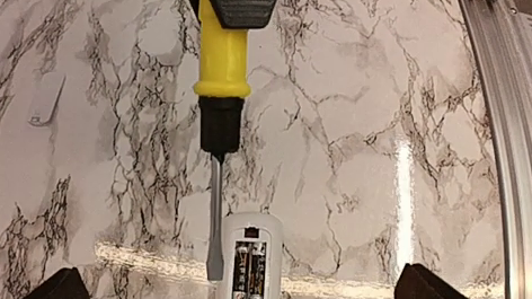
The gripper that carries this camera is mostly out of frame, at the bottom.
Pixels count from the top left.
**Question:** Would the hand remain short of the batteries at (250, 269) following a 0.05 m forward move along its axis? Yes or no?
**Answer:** yes

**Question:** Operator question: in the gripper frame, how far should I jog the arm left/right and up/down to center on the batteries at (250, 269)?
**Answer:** right by 0.008 m and down by 0.122 m

